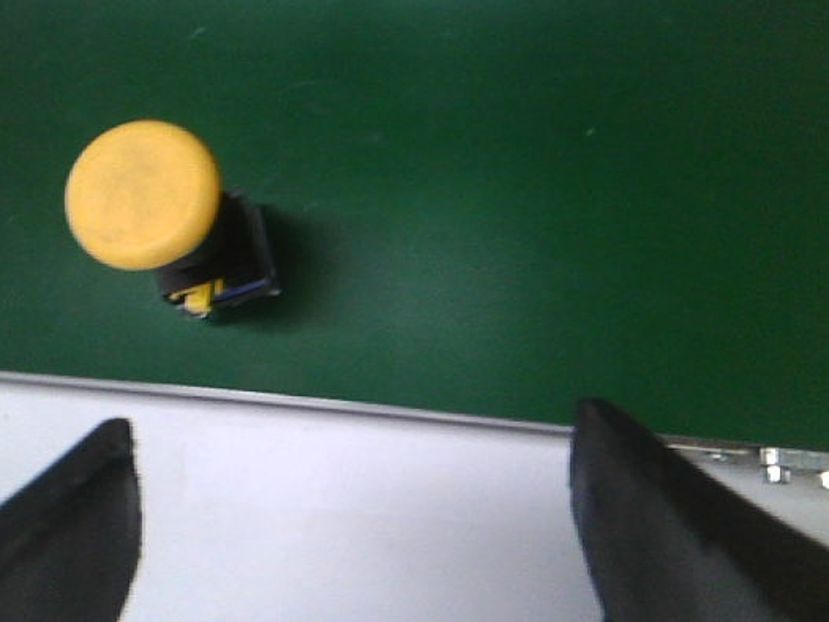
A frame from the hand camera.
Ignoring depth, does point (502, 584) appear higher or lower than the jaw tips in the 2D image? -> lower
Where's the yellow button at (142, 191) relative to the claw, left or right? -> left
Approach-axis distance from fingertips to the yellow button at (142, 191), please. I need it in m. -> 0.079 meters
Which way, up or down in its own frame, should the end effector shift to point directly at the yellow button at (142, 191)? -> up
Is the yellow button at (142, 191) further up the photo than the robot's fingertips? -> yes
